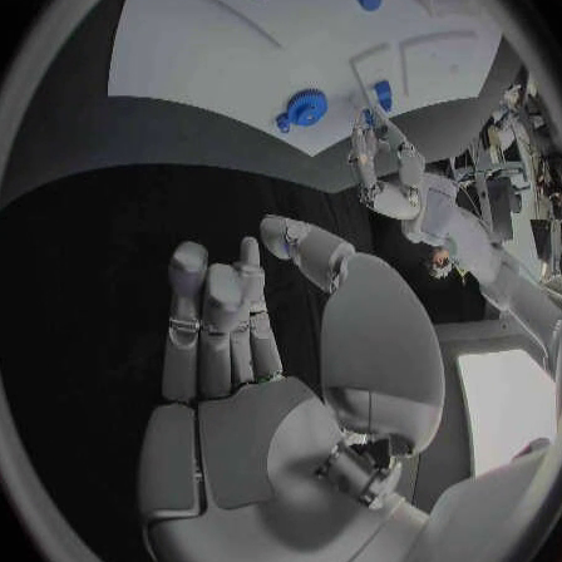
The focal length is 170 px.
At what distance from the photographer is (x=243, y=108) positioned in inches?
7.25

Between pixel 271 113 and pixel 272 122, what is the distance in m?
0.02

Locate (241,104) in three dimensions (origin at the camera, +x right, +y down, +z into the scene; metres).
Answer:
(-0.054, -0.190, 0.176)

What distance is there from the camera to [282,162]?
0.38 meters

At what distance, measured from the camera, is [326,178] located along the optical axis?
0.57m

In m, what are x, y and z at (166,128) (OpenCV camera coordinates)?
(-0.161, -0.170, 0.167)

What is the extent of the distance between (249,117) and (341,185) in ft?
1.91

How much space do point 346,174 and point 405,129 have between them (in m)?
0.30

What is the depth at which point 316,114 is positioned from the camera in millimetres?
204

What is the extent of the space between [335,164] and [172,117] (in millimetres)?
446

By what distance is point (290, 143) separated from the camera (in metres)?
0.30

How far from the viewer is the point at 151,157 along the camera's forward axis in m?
0.20

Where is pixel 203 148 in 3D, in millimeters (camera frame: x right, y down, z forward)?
(-137, -187, 246)

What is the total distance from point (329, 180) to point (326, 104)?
0.43 metres

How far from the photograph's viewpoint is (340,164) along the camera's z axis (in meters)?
0.46

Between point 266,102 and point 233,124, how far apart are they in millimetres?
63

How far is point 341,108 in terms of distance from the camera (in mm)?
212

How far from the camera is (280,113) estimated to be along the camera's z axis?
8.29 inches
